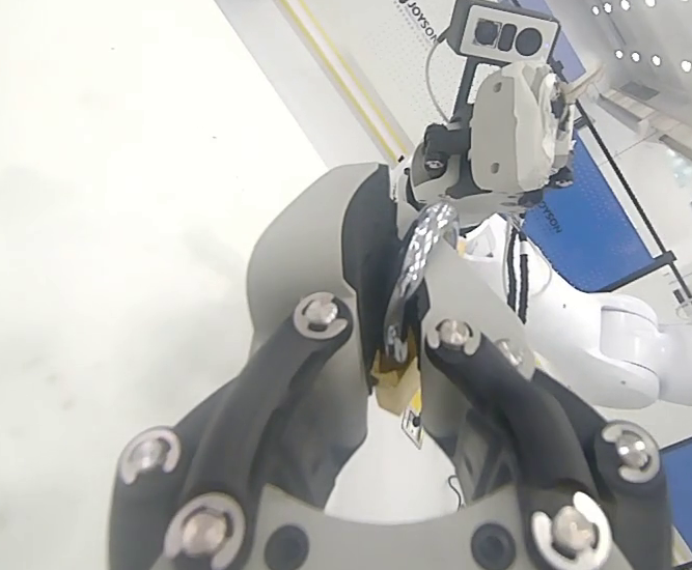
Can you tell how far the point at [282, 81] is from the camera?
94.5 in
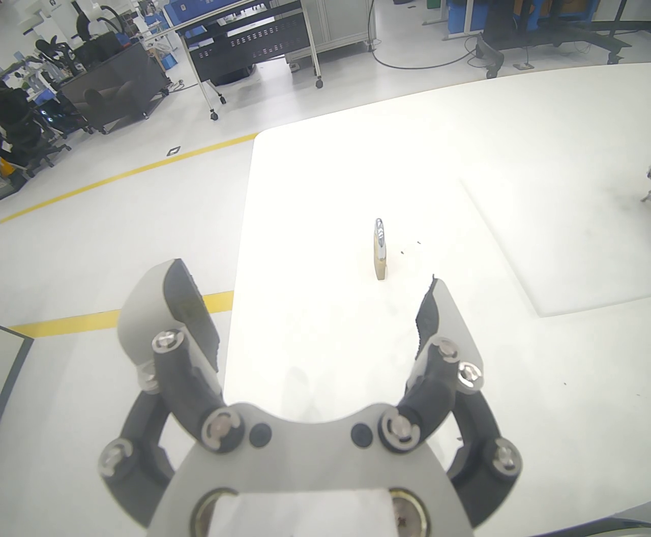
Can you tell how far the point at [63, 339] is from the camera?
52.6 in
